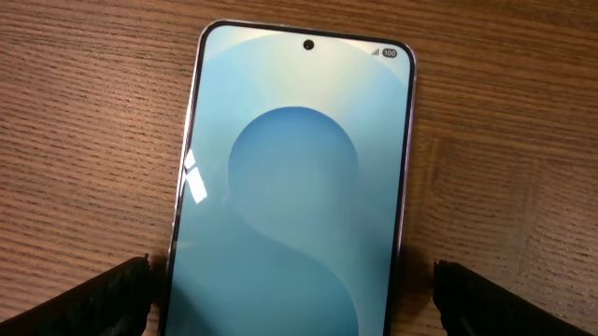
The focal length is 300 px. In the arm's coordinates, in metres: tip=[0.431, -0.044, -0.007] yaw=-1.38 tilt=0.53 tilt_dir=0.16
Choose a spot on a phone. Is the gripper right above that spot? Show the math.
Phone: at (299, 158)
Where the gripper would land: (296, 273)
Error right in the image ≈ 0.000 m
Error up in the image ≈ 0.038 m
Image right, in the arm's axes = (cos(yaw), sin(yaw)) = (cos(-1.38), sin(-1.38)) = (0.190, -0.982)
Image up, in the arm's axes = (-sin(yaw), cos(yaw)) = (0.982, 0.190)
Move = error right × image right + error up × image up = 0.000 × (0.190, -0.982) + 0.038 × (0.982, 0.190) = (0.037, 0.007) m
New position = tip + move = (0.431, -0.044) + (0.037, 0.007) = (0.468, -0.037) m
Length of the move = √(0.037² + 0.007²) = 0.038 m
Lined up (within 0.02 m)? 0.038 ≥ 0.02, so no
